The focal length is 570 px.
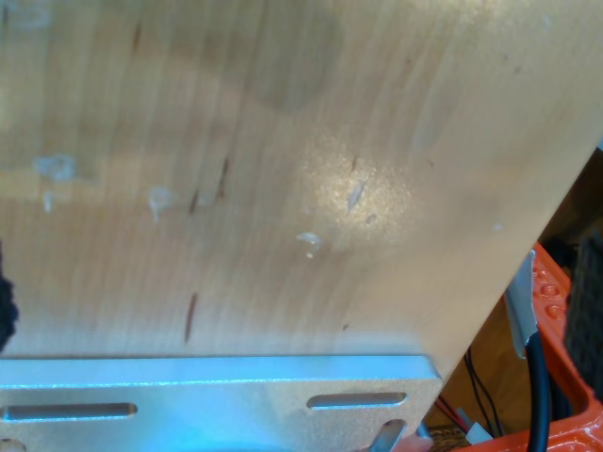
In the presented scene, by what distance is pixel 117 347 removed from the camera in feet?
0.45

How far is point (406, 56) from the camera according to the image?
11.0cm

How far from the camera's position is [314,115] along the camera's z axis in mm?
113

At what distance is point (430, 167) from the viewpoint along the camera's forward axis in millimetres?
128

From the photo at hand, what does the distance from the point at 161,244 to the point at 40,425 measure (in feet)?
0.18

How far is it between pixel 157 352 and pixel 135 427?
2.2 centimetres

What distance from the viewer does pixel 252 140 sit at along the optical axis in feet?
0.37

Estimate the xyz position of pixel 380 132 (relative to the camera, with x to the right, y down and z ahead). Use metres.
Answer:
(0.015, -0.019, 0.119)

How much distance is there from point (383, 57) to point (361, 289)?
0.200 ft

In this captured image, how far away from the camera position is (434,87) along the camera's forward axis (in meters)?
0.12

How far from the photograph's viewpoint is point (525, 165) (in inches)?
5.32

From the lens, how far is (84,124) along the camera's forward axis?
4.04 inches

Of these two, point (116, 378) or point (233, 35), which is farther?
point (116, 378)

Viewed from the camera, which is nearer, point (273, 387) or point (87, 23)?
point (87, 23)

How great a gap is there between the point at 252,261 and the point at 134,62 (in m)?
0.05

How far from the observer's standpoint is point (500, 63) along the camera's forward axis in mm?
117

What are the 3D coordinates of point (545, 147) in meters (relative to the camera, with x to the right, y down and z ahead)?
(0.055, -0.018, 0.133)

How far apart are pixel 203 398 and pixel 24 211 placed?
0.213ft

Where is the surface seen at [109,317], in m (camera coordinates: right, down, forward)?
(-0.045, 0.021, 0.131)

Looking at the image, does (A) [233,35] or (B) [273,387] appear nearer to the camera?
(A) [233,35]
